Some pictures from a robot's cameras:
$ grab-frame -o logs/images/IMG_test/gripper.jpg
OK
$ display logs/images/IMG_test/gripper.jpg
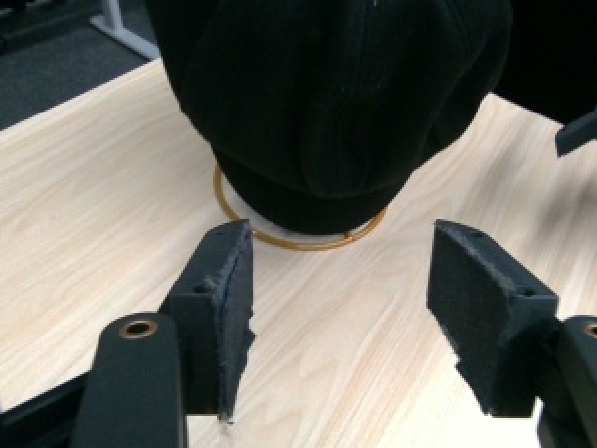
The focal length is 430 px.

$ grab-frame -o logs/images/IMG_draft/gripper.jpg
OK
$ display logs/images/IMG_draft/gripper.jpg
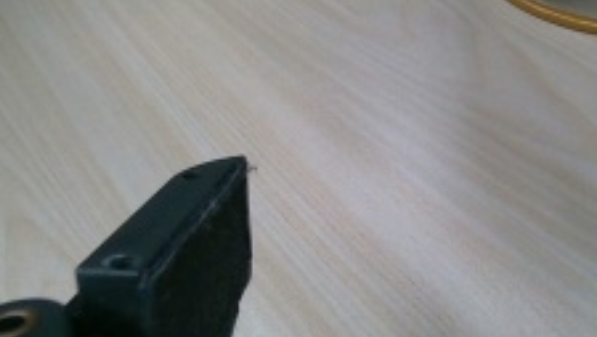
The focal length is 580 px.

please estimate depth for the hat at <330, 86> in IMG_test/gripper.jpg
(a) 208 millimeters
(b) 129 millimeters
(a)
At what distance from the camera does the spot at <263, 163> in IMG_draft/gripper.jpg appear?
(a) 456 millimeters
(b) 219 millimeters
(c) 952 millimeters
(b)
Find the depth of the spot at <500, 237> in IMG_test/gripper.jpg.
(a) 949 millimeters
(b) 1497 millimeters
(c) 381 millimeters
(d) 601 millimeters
(c)
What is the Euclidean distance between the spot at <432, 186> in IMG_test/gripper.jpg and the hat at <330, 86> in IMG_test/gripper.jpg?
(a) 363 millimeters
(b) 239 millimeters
(b)
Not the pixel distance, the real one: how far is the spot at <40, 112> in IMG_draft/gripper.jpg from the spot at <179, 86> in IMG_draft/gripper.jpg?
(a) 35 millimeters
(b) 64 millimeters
(b)
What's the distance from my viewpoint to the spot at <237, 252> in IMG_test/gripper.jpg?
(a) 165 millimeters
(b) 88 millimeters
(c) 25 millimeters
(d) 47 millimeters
(b)
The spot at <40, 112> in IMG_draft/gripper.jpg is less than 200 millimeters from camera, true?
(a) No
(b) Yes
(a)
